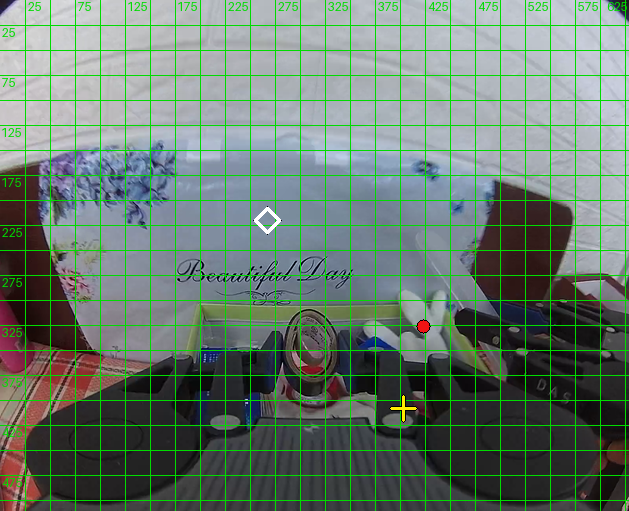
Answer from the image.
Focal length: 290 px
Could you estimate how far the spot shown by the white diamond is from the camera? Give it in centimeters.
25.3
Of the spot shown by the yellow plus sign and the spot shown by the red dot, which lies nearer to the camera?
spot shown by the yellow plus sign
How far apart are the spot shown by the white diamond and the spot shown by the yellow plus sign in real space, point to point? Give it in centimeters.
21.2
